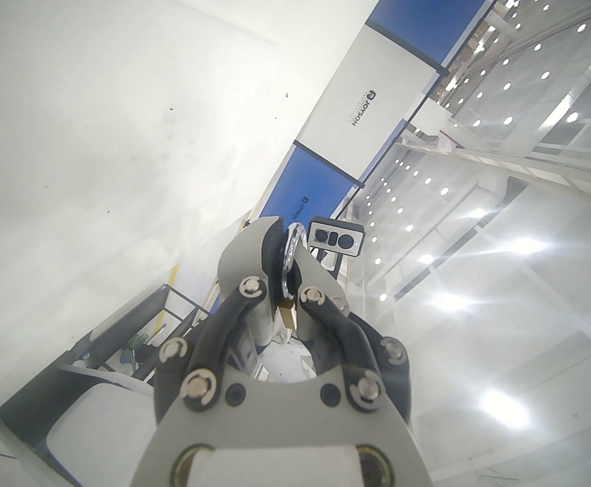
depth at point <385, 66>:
2.29 m
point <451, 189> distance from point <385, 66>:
4.60 m
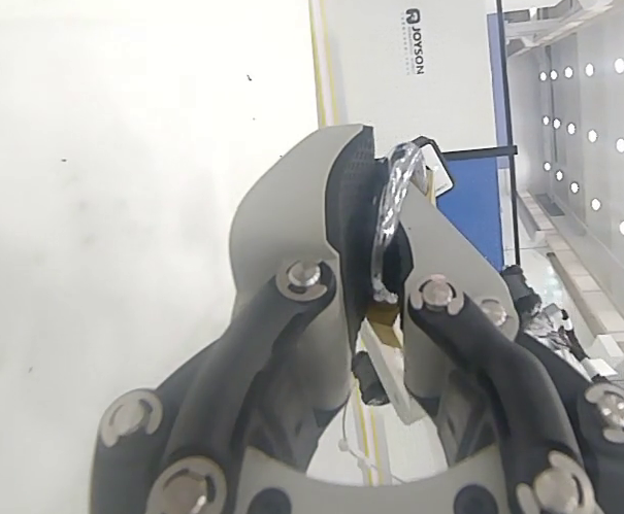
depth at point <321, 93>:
3.13 m
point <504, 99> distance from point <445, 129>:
0.41 m
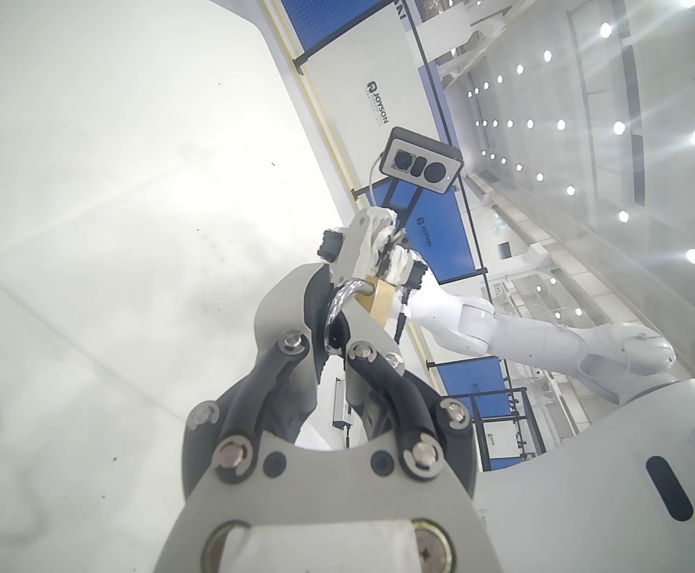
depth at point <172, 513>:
0.19 m
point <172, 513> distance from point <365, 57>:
3.25 m
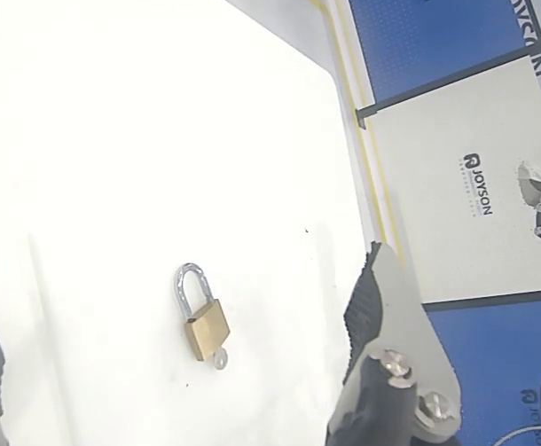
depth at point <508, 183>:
2.90 m
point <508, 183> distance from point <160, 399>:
3.03 m
